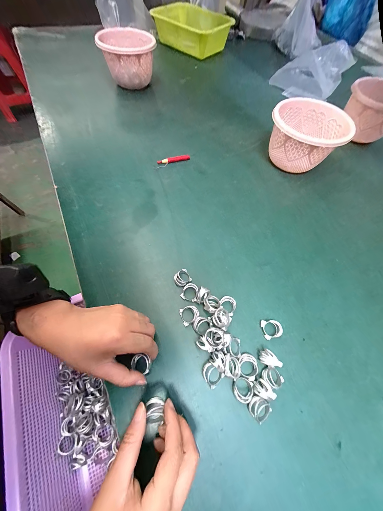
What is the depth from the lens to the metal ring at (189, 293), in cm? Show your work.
Opposite edges: (192, 282), (192, 302)
Real size across the view ~ 2.8 cm
Apparent size = 302 - 282 = 20 px
Focal length ~ 180 px
Depth = focal length * real size / apparent size = 180 * 2.8 / 20 = 25.2 cm
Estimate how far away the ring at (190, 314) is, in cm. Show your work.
Opposite edges: (185, 306), (192, 325)
Real size across the view ~ 2.7 cm
Apparent size = sqrt((192 - 185)**2 + (325 - 306)**2) = 20 px
Depth = focal length * real size / apparent size = 180 * 2.7 / 20 = 24.3 cm
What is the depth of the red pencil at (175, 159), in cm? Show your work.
Opposite edges: (156, 163), (190, 156)
Real size across the view ~ 7.5 cm
Apparent size = sqrt((190 - 156)**2 + (163 - 156)**2) = 35 px
Depth = focal length * real size / apparent size = 180 * 7.5 / 35 = 38.6 cm
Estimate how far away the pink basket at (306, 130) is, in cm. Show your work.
Opposite edges: (270, 134), (355, 134)
Real size across the view ~ 18.1 cm
Apparent size = 355 - 270 = 85 px
Depth = focal length * real size / apparent size = 180 * 18.1 / 85 = 38.3 cm
